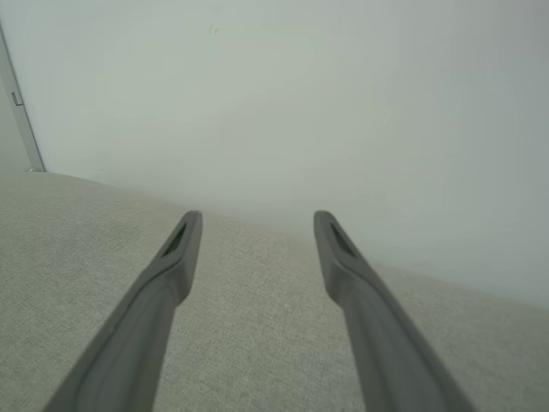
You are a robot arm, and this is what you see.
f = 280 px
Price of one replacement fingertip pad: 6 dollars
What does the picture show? It shows two open gripper fingers in front of an empty grey-beige surface and a plain pale wall.
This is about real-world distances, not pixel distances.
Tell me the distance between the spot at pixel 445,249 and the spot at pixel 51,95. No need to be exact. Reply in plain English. Going straight from the spot at pixel 445,249 to the spot at pixel 51,95 covers 96 centimetres.
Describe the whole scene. Two grey gripper fingers reach into view from the bottom, over a bare, speckled grey-beige surface. Behind it is a plain, pale wall, with a light-coloured vertical strip at the far left. Nothing is held between the fingers.
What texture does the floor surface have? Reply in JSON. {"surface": "floor", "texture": "fine, speckled"}
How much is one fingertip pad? One replacement fingertip pad costs 6 dollars.
